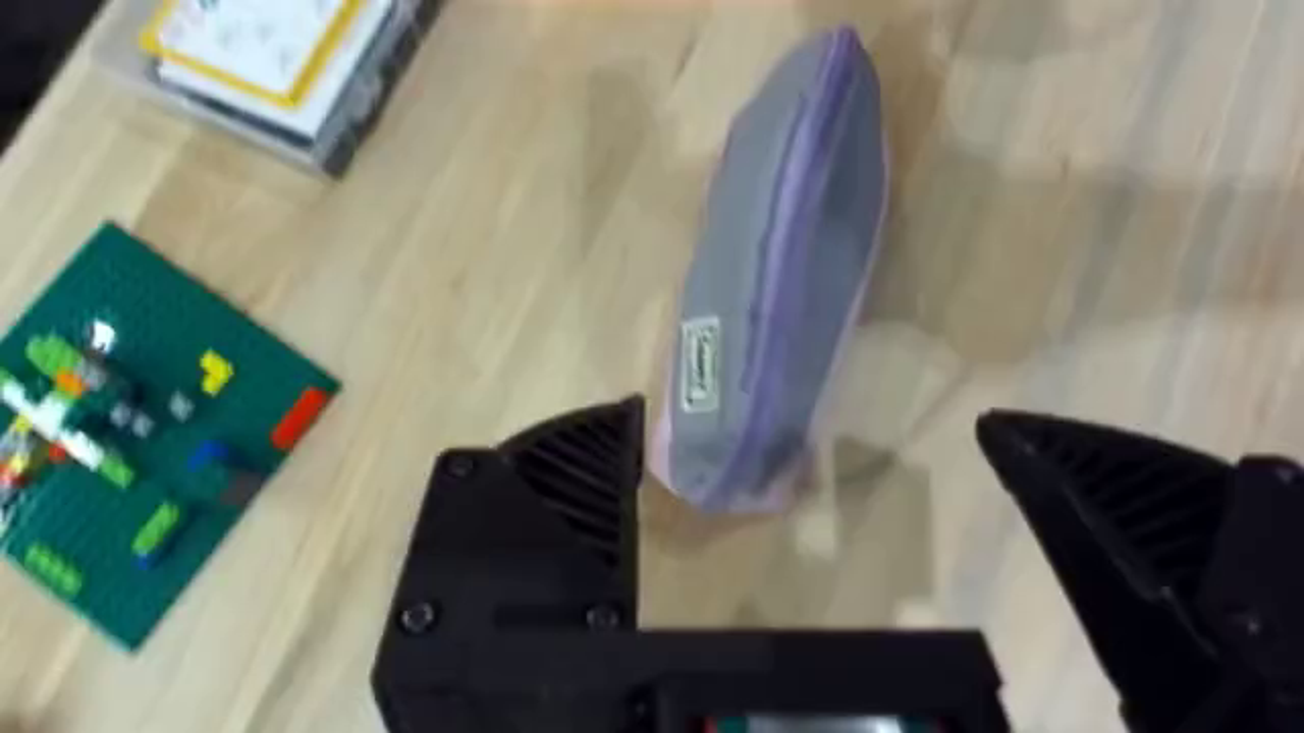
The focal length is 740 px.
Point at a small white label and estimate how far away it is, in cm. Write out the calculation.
Location: (699, 367)
Opposite edges: (700, 318), (700, 412)
Span in pixels = 412 - 318 = 94 px
True span ~ 4.1 cm
Distance from the camera = focal length * true span / span in pixels = 740 * 4.1 / 94 = 32.3 cm
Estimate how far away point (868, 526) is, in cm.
36.1
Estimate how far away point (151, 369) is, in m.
0.38
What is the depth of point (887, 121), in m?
0.40
